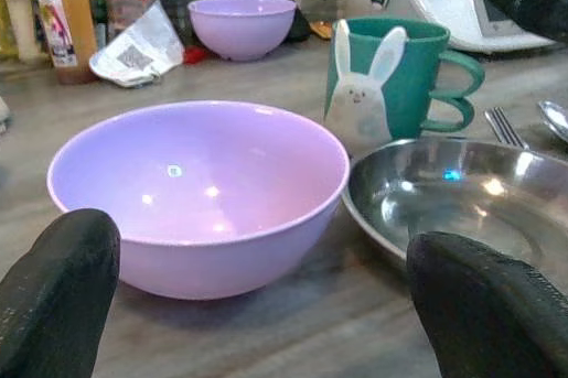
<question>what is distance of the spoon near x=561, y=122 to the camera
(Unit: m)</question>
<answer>Around 0.355 meters.</answer>
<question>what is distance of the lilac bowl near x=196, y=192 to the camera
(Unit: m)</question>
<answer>Around 0.270 meters.</answer>
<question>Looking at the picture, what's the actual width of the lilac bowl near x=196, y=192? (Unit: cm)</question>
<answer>Around 11.9 centimeters.</answer>
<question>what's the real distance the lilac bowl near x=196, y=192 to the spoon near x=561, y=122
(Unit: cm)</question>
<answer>Around 30.0 centimeters.</answer>
